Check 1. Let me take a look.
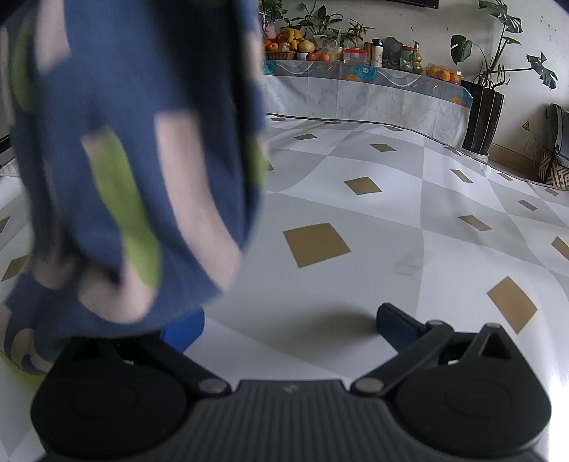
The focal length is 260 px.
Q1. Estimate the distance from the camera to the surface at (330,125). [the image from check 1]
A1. 0.638 m

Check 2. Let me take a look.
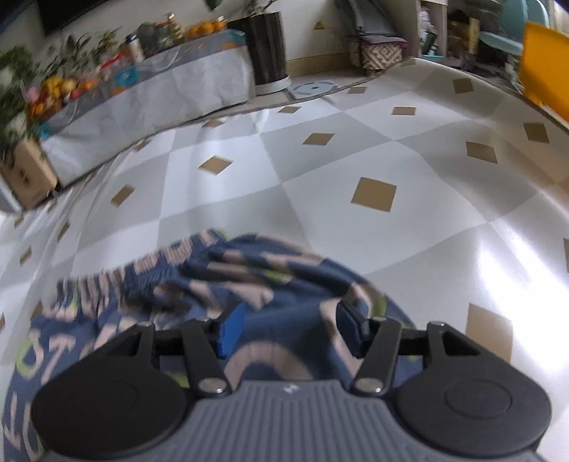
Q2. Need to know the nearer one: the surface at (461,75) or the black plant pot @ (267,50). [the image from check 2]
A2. The surface at (461,75)

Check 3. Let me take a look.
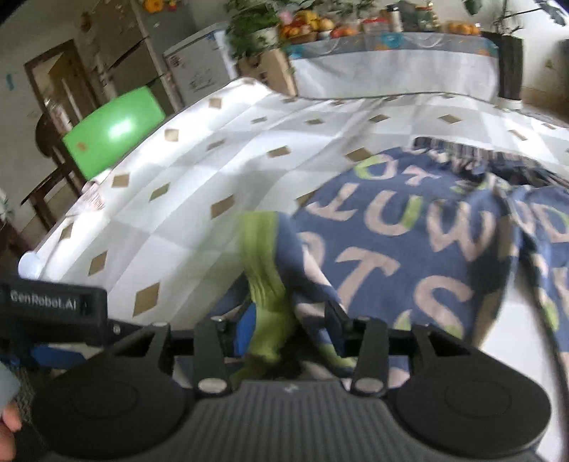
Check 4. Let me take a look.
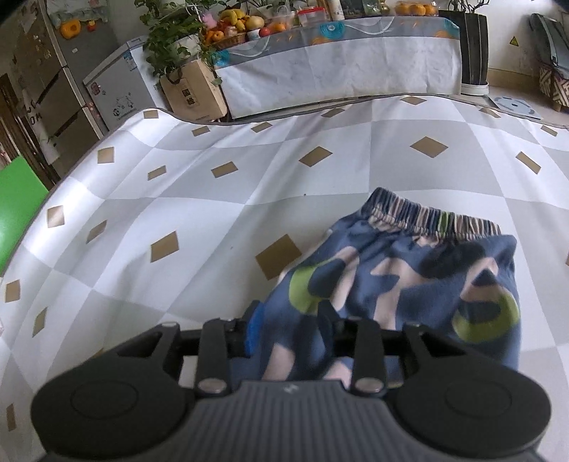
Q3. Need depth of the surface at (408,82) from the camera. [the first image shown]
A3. 1.109 m

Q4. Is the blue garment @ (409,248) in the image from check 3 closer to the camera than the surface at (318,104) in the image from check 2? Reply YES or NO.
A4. YES

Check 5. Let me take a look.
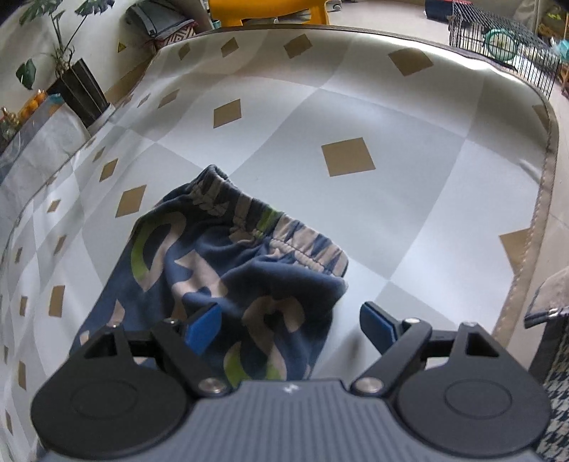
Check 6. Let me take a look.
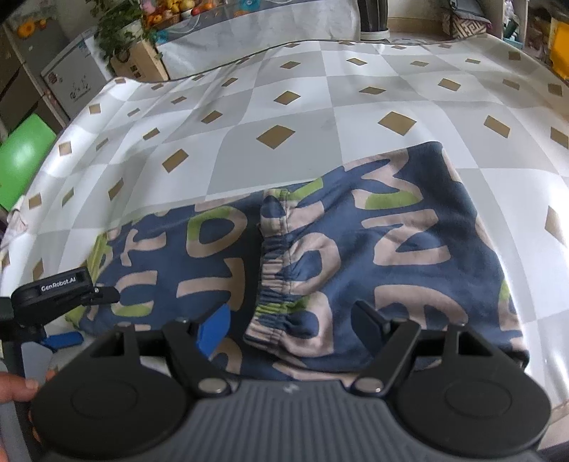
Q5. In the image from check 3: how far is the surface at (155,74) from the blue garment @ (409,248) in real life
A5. 2.097 m

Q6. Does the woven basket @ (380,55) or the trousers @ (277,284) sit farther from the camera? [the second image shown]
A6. The woven basket

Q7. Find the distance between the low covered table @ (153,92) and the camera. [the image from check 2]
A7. 1.013 m

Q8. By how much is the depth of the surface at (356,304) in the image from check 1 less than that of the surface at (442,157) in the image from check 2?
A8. 0.119 m

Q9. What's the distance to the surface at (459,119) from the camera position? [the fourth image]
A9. 0.346 m

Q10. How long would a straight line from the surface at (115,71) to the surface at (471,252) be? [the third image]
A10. 2.623 m

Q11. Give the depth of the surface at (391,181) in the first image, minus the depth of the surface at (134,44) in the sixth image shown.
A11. -0.640 m

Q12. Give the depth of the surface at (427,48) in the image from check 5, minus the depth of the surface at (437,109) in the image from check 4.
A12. -0.149 m

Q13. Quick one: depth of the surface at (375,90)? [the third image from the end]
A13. 1.082 m

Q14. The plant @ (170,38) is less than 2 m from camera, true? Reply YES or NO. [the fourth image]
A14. YES

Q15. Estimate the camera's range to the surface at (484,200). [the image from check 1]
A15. 0.371 m

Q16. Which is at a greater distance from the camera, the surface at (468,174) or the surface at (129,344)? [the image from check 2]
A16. The surface at (468,174)

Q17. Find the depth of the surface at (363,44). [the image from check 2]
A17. 1.145 m

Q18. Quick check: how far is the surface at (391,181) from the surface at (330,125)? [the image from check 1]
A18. 0.345 m

